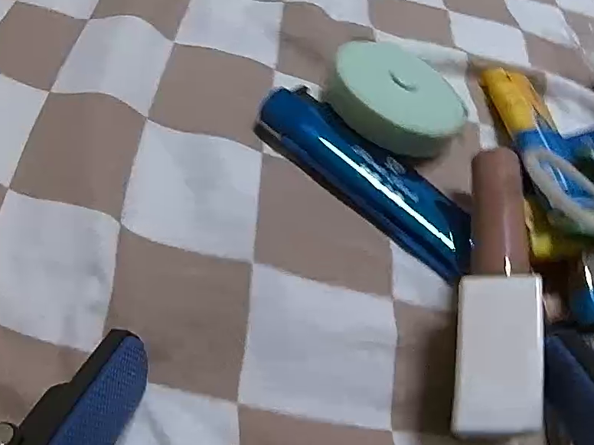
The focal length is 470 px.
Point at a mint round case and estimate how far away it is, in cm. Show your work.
Location: (396, 98)
Edge pixels: (335, 54), (449, 142)
Size in pixels = sqrt((449 - 335)**2 + (142 - 54)**2) = 144 px
Actual size ~ 4.1 cm
Distance = focal length * actual size / size in pixels = 470 * 4.1 / 144 = 13.4 cm
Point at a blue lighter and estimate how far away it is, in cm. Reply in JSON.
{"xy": [367, 178], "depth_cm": 11.8}
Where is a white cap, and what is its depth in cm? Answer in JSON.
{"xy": [497, 289], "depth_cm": 9.9}
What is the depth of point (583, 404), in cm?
7.9
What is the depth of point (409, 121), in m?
0.123
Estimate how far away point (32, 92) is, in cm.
11.1
